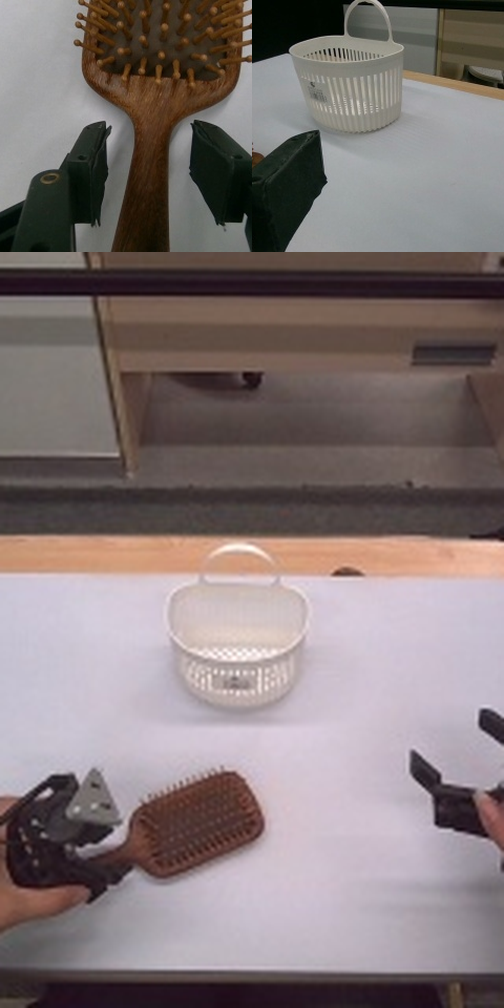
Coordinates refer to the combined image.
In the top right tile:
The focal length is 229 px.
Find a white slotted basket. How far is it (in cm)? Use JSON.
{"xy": [347, 89], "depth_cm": 26.7}
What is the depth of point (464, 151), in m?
0.272
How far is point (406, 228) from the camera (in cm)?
18.9
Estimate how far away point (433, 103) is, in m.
0.381
